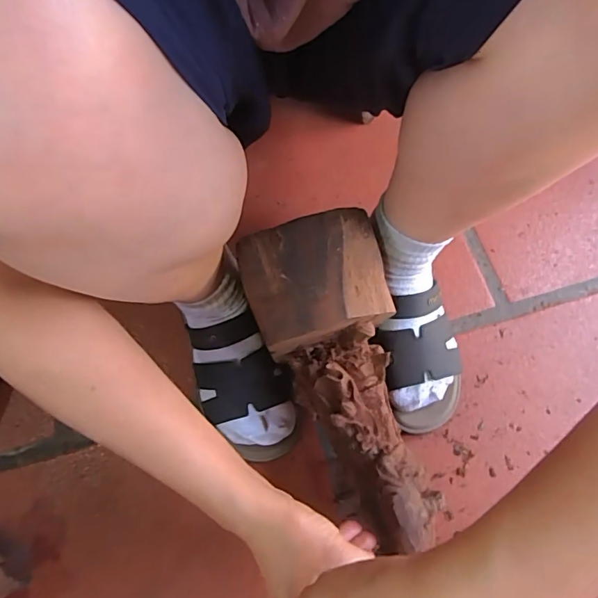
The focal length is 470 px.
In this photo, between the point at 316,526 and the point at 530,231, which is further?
the point at 530,231

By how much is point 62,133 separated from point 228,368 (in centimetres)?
35.0

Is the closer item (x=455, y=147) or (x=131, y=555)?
(x=455, y=147)

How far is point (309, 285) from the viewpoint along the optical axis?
0.38m

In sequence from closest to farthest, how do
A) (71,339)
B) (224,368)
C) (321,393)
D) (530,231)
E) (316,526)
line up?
(71,339) → (316,526) → (321,393) → (224,368) → (530,231)

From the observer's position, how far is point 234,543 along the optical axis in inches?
18.56

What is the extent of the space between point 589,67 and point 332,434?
33.8cm

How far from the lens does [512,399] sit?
515mm

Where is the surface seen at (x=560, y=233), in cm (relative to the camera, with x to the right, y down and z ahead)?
(32.7, -8.1, 58.6)

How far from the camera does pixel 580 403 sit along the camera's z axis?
0.51 meters

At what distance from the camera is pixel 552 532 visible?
0.19 metres

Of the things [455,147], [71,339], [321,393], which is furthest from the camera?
[321,393]

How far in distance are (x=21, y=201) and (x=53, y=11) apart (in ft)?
0.17

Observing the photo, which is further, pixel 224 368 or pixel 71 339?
pixel 224 368

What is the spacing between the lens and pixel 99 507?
479 millimetres

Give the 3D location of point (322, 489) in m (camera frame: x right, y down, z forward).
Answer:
(0.025, 0.197, 0.486)

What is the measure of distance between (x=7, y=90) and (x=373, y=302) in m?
0.32

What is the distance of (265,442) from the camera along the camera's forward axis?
18.18 inches

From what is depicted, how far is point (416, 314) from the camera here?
47.1 centimetres

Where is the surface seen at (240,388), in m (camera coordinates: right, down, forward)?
(-0.057, 0.087, 0.459)

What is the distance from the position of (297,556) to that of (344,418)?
115 mm

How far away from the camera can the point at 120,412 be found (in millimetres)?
294

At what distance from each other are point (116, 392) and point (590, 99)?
0.963ft
